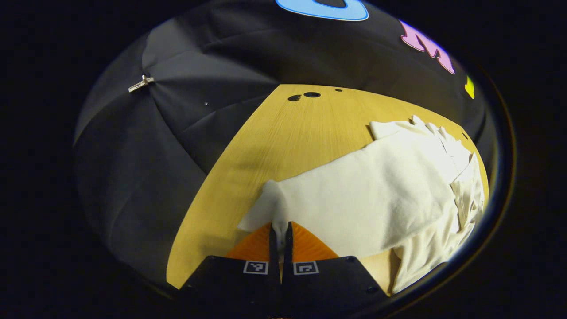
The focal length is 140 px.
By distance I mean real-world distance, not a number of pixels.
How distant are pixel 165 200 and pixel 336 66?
0.841 meters

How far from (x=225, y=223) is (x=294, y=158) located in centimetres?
14.9

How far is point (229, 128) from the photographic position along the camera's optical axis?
0.537 meters

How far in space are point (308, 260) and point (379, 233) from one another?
10.8 centimetres

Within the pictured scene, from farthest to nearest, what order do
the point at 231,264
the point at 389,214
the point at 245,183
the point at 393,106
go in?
the point at 393,106
the point at 245,183
the point at 389,214
the point at 231,264

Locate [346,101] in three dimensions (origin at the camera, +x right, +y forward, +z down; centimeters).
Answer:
(19.5, 36.6, -21.2)

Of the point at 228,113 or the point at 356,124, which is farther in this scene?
the point at 228,113

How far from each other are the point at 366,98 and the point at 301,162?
15.93 inches

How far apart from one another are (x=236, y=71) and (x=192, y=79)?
17.0cm

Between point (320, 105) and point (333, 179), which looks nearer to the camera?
point (333, 179)

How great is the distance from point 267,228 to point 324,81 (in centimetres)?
56.9

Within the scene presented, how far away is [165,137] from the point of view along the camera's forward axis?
1.273ft

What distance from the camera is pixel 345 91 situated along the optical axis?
43.1 cm

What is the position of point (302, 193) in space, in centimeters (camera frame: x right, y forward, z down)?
(2.4, 16.9, 4.4)

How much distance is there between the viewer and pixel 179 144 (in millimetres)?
451

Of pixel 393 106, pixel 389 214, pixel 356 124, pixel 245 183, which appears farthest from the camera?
pixel 393 106

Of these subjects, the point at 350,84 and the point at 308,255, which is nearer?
the point at 308,255

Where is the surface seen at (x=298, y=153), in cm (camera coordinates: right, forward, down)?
(2.6, 23.2, -1.8)

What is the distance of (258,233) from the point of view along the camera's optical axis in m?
0.109

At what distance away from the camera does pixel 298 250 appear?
8.2 centimetres

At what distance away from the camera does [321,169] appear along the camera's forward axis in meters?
0.195

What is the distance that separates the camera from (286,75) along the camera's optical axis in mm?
462

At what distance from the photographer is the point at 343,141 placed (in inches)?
9.50
